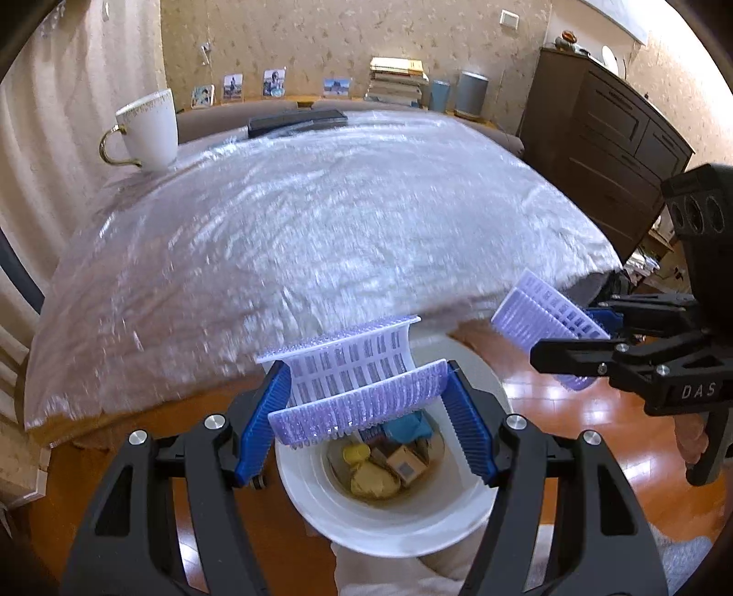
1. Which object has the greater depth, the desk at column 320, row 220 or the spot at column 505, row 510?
desk at column 320, row 220
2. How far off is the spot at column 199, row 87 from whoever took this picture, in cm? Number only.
102.9
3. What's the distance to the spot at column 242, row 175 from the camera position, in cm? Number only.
27.2
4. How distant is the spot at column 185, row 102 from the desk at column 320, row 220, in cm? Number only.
172.9
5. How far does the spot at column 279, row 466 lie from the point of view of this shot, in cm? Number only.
22.7
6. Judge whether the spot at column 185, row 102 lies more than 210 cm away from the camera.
No
